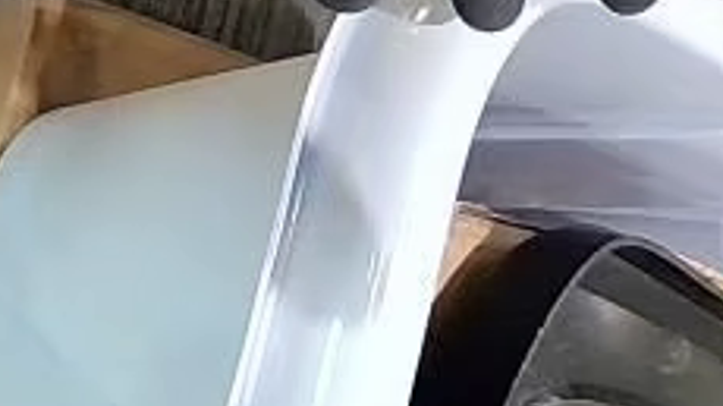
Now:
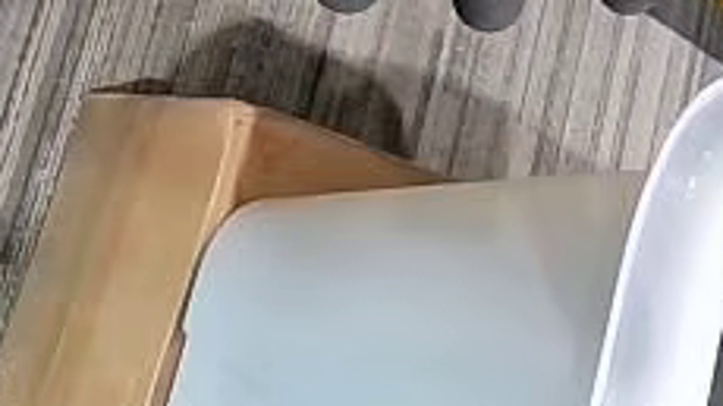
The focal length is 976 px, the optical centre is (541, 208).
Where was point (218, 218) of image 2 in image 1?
[13, 128]
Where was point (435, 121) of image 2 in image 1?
hidden
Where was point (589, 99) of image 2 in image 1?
hidden
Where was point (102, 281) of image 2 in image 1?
out of view
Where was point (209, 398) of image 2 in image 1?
out of view
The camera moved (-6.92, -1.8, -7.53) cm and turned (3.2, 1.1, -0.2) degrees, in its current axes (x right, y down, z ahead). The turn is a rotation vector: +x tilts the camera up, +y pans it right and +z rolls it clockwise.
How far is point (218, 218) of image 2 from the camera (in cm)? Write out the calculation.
Match in image 1: (13, 128)
Lens distortion: small
Corrected for the turn = (13, 128) rotated by (-3.2, -1.1, 0.2) degrees = (-10, 180)
Disparity in x = -10 − 218 = -228 px
Pixels from centre = -10 − 541 = -551 px
Depth = (focal length × move right − pixels from centre × move ahead) / disparity = (976 × (-6.92) − (-551) × (-7.53)) / (-228) = (-6753.92 − 4149.03) / (-228) = -10902.95 / (-228) = 47.8 cm
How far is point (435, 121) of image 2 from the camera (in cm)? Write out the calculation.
Match in image 1: hidden, so can't triangulate
Depth by eye ≈ 84.4 cm
